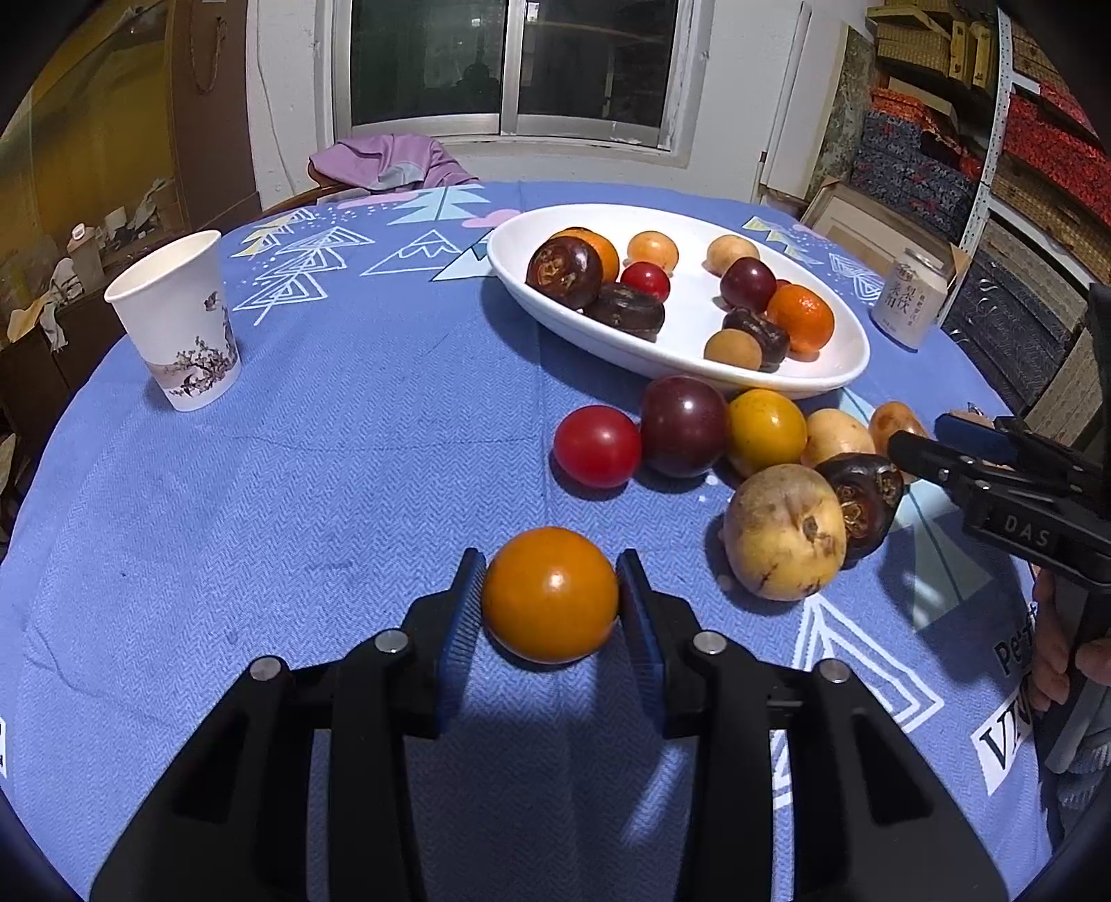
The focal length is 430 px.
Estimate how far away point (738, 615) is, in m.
0.130
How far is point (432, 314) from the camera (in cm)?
24.0
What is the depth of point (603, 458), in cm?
14.5
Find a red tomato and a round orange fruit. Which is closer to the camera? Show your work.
Red tomato: pixel (596, 446), depth ≈ 14.5 cm
Round orange fruit: pixel (549, 593), depth ≈ 9.9 cm
Compare the depths: 9.9 < 14.5
Closer: round orange fruit
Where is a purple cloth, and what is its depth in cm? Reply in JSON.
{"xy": [372, 161], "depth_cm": 77.1}
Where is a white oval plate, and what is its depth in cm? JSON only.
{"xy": [696, 314], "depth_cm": 25.3}
